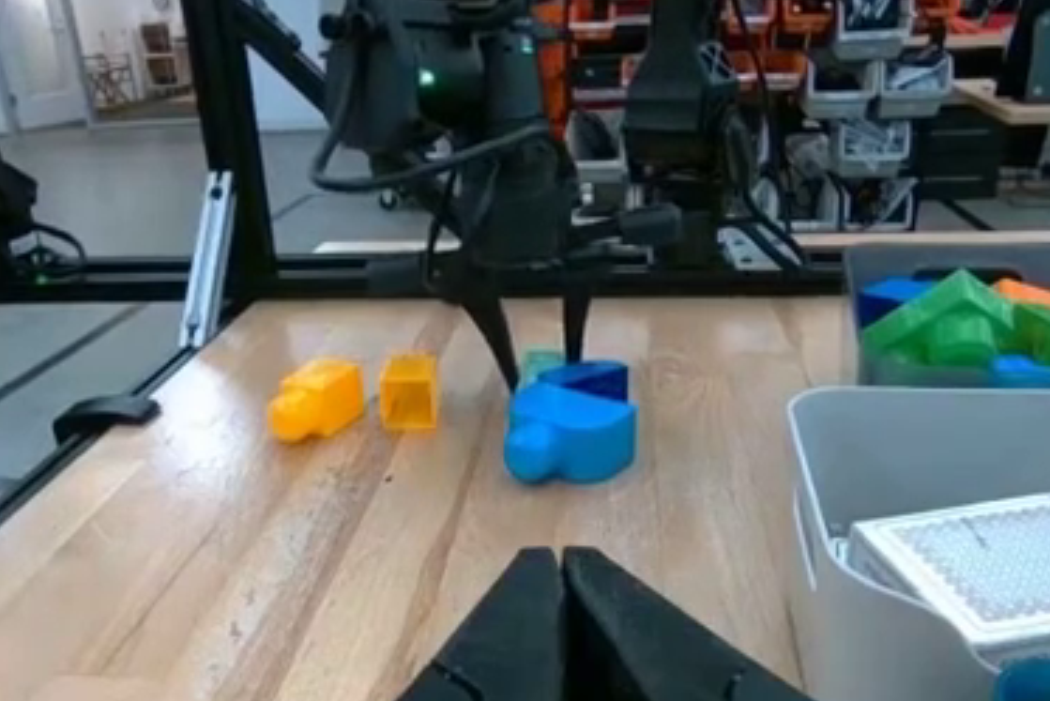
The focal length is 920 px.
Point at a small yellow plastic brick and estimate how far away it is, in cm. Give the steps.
Position in the image: (319, 403)
Edge pixels: (274, 399), (361, 399)
Size in the image = 361 - 274 = 87 px
Physical size ≈ 5.3 cm
Distance from the camera = focal length * physical size / size in the image = 920 * 5.3 / 87 = 56.0 cm
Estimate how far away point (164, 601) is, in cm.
39.7
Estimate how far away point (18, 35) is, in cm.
458.0
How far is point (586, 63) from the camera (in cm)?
243.2
